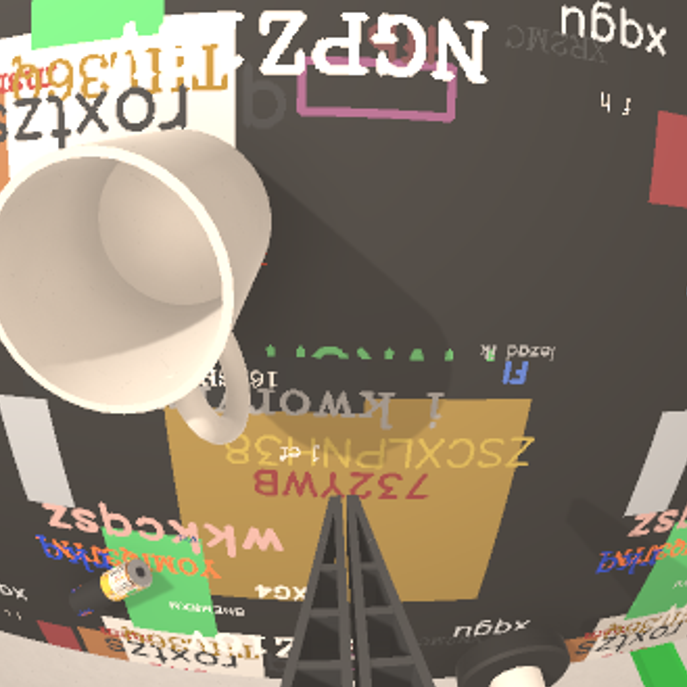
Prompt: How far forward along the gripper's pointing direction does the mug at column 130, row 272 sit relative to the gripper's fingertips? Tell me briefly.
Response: 13.8 centimeters in the pointing direction.

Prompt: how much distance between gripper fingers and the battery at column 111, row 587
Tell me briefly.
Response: Roughly 26.0 centimeters.

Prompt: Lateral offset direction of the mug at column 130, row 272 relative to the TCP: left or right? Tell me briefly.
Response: Going by the photo, left.

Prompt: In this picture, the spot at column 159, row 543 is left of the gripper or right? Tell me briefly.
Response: Should be left.

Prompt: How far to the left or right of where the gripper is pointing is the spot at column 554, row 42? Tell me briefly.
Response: About 9.6 centimeters right, I think.

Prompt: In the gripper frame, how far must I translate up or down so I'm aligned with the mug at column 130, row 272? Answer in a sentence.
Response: Nudge it 1.4 centimeters up.

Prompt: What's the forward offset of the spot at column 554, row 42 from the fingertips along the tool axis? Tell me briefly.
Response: Approx. 13.6 centimeters.

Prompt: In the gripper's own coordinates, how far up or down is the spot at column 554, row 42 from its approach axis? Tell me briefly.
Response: Just 11.8 centimeters up.

